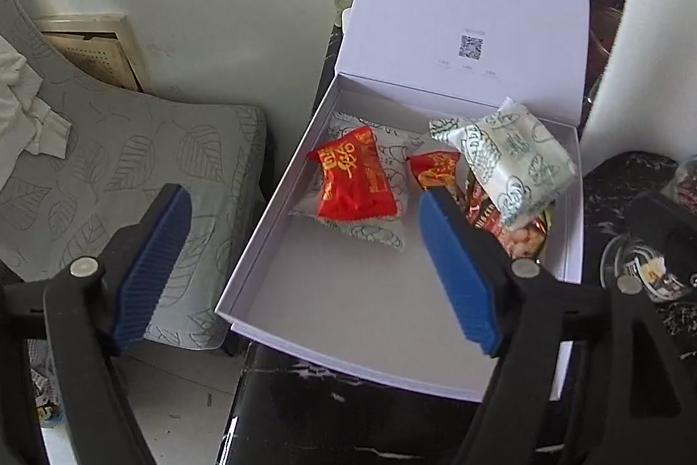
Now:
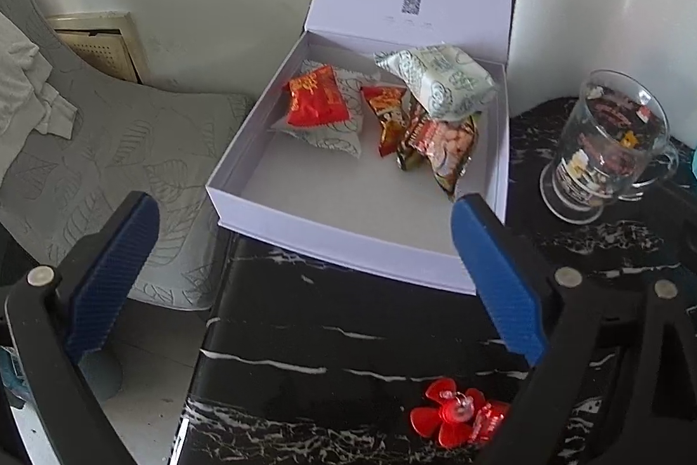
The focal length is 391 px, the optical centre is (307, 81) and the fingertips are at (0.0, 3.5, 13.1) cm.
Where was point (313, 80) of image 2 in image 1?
[351, 155]
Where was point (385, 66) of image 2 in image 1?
[444, 140]
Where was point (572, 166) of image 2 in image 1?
[647, 270]
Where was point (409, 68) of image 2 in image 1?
[477, 149]
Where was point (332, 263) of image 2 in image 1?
[368, 380]
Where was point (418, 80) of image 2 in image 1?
[489, 168]
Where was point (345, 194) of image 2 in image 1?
[385, 302]
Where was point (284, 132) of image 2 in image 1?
[310, 217]
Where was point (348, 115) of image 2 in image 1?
[394, 202]
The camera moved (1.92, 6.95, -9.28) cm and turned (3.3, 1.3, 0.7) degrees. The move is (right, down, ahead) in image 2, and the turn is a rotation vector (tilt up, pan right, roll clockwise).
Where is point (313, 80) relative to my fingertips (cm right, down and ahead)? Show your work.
In image 1: (351, 155)
Lens distortion: small
With the camera's turn undone = (351, 155) rotated by (-3.3, -1.3, -0.7) degrees = (344, 178)
Shift in y = 178 − 80 = 98 px
Pixels from centre = 178 − 81 = 97 px
Depth = (focal length × move down − pixels from centre × move ahead) ÷ shift = (391 × 6.95 − 97 × (-9.28)) ÷ 98 = (2717.45 − (-900.16)) ÷ 98 = 3617.61 ÷ 98 = 36.9 cm
Right of the camera = (x − centre x) × depth ÷ focal length = (313 − 307) × 36.9 ÷ 391 = 0.6 cm
Down from the camera = (y − centre y) × depth ÷ focal length = (80 − 81) × 36.9 ÷ 391 = -0.1 cm
From the fingertips = (right, down, depth) − fingertips = (0.6, -0.1, 36.9) − (0.0, 3.5, 13.1) = (0.6, -3.6, 23.8) cm
If I closed now, would that point be between the fingertips? no
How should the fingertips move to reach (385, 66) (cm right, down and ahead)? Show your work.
In image 1: (444, 140)
Lens distortion: small
With the camera's turn undone = (444, 140) rotated by (-3.3, -1.3, -0.7) degrees = (436, 161)
Shift in y = 161 − 66 = 95 px
Pixels from centre = 161 − 81 = 80 px
Depth = (focal length × move down − pixels from centre × move ahead) ÷ shift = (391 × 6.95 − 80 × (-9.28)) ÷ 95 = (2717.45 − (-742.4)) ÷ 95 = 3459.85 ÷ 95 = 36.4 cm
Right of the camera ≈ 7.4 cm
Down from the camera ≈ -1.5 cm
From the fingertips = (right, down, depth) − fingertips = (7.4, -1.5, 36.4) − (0.0, 3.5, 13.1) = (7.4, -5.0, 23.3) cm
If I closed now, would that point be between the fingertips? no
